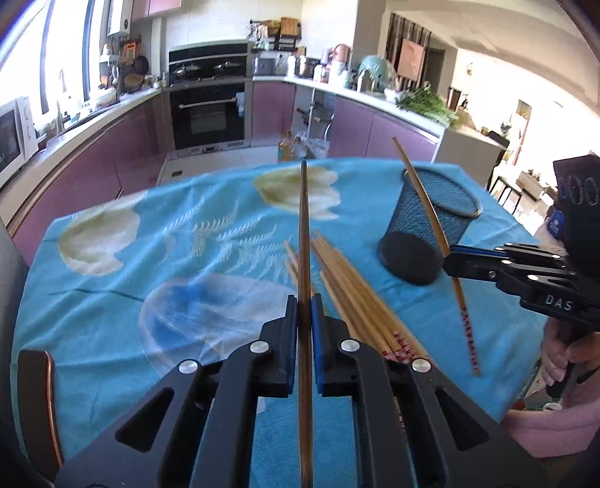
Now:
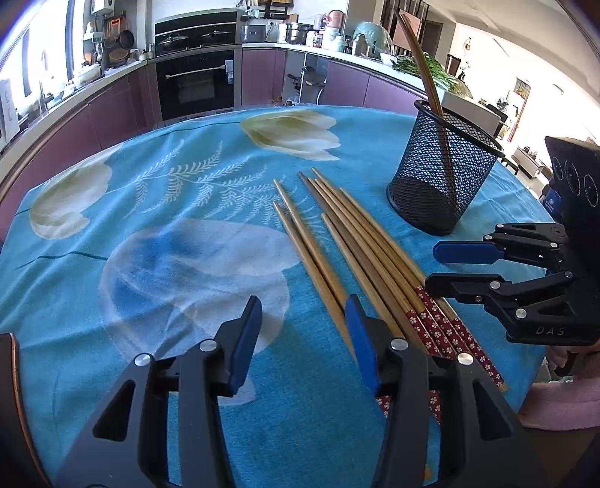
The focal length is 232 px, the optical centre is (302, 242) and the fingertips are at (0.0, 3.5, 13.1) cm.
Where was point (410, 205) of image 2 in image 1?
[397, 259]
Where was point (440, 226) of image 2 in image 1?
[422, 277]
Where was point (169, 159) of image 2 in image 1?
[192, 215]
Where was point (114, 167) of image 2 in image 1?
[142, 216]
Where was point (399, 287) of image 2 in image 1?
[380, 332]
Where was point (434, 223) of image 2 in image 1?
[417, 274]
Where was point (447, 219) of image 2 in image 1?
[430, 270]
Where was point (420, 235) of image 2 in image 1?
[404, 285]
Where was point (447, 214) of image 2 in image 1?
[430, 265]
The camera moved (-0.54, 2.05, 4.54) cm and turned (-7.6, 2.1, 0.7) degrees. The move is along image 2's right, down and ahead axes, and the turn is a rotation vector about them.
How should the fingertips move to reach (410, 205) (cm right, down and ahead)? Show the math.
Same point in image 1: (397, 259)
Lens distortion: too large to triangulate
Depth ≈ 18.3 cm
Right of the camera ≈ 9.3 cm
Down from the camera ≈ -3.2 cm
From the fingertips = (right, down, depth) - fingertips = (9.3, -3.2, 18.3) - (0.0, 3.5, 13.1) = (9.3, -6.7, 5.2) cm
Between the fingers? no
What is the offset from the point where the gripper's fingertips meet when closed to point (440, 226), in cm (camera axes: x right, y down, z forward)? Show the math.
Same point in image 1: (422, 277)
Lens distortion: too large to triangulate
Depth ≈ 17.9 cm
Right of the camera ≈ 12.2 cm
Down from the camera ≈ -1.4 cm
From the fingertips = (right, down, depth) - fingertips = (12.2, -1.4, 17.9) - (0.0, 3.5, 13.1) = (12.2, -4.9, 4.8) cm
Between the fingers? no
